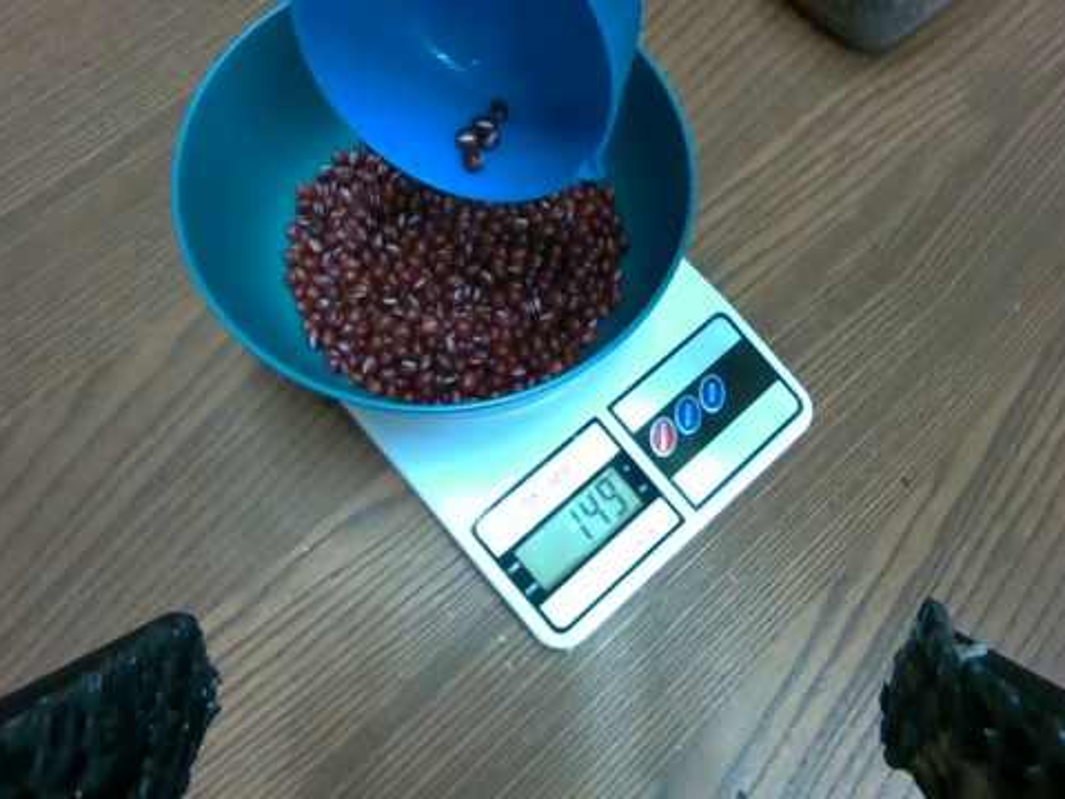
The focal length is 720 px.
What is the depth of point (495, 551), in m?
0.28
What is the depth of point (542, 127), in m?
0.20
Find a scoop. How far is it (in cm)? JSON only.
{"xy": [416, 63], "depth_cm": 20.7}
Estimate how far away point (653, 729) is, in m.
0.28
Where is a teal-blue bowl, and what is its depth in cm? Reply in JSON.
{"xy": [262, 129], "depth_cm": 26.2}
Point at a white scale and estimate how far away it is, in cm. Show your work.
Position in the image: (573, 480)
Opposite edges: (452, 533), (726, 305)
Apparent size = √((726 - 452)² + (533 - 305)²) = 356 px
Real size ≈ 15.0 cm
Distance from the camera = focal length × real size / apparent size = 720 × 15.0 / 356 = 30.3 cm
